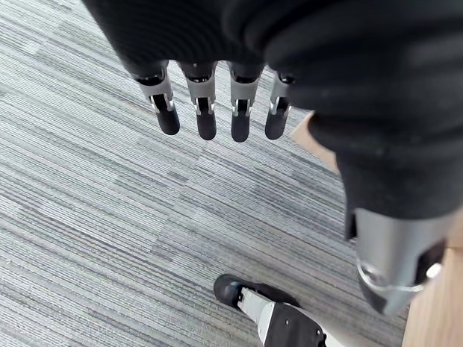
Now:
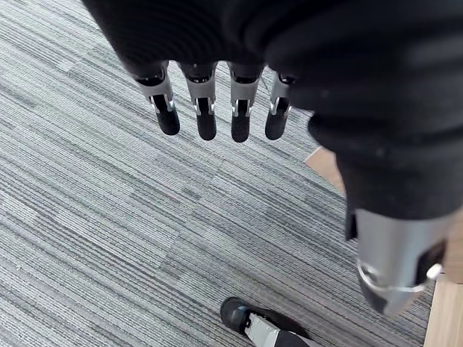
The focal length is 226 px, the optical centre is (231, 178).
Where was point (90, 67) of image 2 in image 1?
[58, 47]
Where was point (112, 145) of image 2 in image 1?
[90, 130]
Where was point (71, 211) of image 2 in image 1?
[55, 202]
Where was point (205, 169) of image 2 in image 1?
[190, 150]
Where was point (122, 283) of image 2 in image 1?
[115, 269]
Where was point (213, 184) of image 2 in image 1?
[199, 165]
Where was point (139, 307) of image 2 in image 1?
[134, 291]
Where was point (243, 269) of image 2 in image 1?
[233, 247]
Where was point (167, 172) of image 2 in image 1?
[151, 156]
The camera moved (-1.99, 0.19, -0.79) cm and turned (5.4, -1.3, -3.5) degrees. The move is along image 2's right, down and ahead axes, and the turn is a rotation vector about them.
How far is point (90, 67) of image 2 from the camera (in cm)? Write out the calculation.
Match in image 1: (58, 47)
Lens distortion: small
With the camera's turn undone = (58, 47) rotated by (-5.4, 1.3, 3.5) degrees = (81, 67)
Disparity in x = 81 − 90 = -9 px, too small to triangulate
Depth by eye ≈ 60.9 cm
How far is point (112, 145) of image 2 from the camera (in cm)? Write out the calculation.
Match in image 1: (90, 130)
Lens distortion: small
With the camera's turn undone = (90, 130) rotated by (-5.4, 1.3, 3.5) degrees = (102, 144)
Disparity in x = 102 − 112 = -10 px
Pixels from centre = 102 − 231 = -129 px
Depth = (focal length × move right − pixels from centre × move ahead) ÷ disparity = (226 × (-1.99) − (-129) × (-0.79)) ÷ (-10) = (-449.74 − 101.91) ÷ (-10) = -551.65 ÷ (-10) = 55.2 cm
